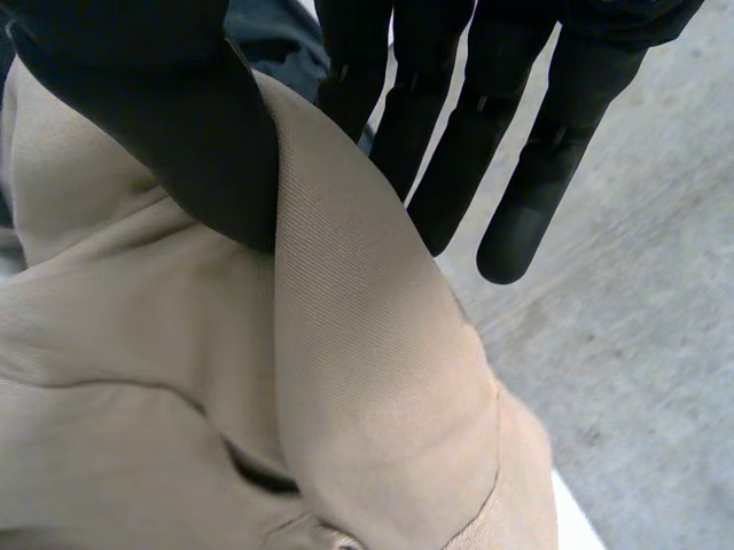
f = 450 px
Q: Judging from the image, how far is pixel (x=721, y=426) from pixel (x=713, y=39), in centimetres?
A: Best guess: 49.9 centimetres.
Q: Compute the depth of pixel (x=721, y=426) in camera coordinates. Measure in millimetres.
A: It's about 545 millimetres away.
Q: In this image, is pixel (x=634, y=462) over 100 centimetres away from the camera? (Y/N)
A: N
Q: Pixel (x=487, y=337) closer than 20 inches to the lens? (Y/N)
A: N
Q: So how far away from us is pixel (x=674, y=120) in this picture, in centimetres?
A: It's roughly 60.9 centimetres from the lens.
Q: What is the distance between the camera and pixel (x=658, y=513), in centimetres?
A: I'd estimate 57.3 centimetres.
